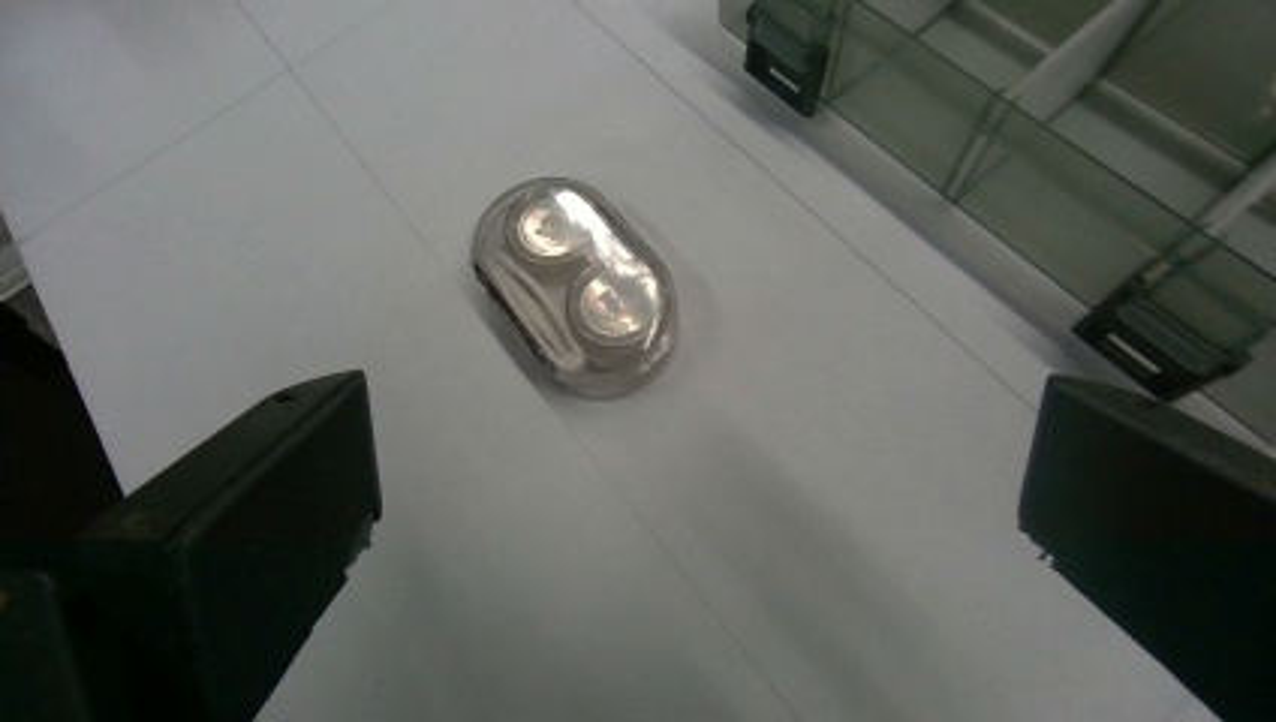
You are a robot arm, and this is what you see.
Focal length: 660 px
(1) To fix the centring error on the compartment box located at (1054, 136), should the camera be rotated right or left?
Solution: right
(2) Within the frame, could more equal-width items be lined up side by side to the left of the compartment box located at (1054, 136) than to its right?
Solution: yes
